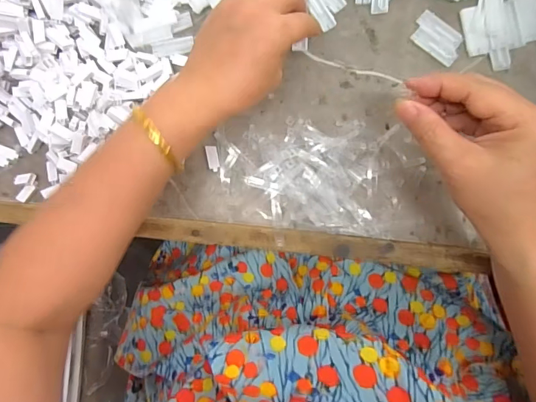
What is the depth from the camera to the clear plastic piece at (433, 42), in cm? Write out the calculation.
Opposite edges: (416, 21), (458, 55)
Physical span across the view ~ 4.7 cm
Span in pixels = sqrt((458 - 416)**2 + (55 - 21)**2) = 54 px
Focal length ~ 400 px
Distance = focal length * physical span / span in pixels = 400 * 4.7 / 54 = 34.8 cm
